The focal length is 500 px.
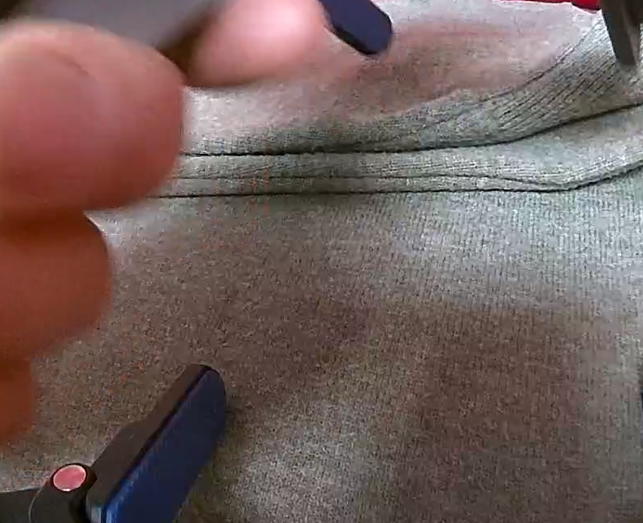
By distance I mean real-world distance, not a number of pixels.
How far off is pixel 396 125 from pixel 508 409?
9.0cm

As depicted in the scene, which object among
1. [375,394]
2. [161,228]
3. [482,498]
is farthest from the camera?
[161,228]

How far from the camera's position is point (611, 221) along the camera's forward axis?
127mm

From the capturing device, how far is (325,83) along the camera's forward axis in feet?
0.610

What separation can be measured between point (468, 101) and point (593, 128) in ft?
0.136

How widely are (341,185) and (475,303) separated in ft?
0.192

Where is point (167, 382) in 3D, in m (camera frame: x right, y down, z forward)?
(-0.042, 0.032, 0.126)

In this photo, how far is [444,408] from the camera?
105 mm

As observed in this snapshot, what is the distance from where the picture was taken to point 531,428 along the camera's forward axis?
0.097 metres

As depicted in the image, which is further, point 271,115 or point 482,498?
point 271,115

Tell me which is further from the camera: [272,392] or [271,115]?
[271,115]

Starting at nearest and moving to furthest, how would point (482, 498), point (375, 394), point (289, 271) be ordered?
1. point (482, 498)
2. point (375, 394)
3. point (289, 271)

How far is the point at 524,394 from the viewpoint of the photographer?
0.102 m

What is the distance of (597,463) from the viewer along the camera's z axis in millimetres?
87

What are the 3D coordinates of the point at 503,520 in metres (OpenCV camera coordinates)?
(0.033, 0.053, 0.086)

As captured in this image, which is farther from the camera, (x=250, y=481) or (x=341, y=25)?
(x=341, y=25)

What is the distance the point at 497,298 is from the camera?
0.395 ft

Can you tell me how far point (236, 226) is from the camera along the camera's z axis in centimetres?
15.9

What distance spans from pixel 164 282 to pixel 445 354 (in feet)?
0.285

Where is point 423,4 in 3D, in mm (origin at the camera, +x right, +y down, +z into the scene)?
(60, -166, 288)

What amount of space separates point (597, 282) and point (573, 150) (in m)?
0.045

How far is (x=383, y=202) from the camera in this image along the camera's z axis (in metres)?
0.152

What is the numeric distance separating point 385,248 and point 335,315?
2.5 centimetres
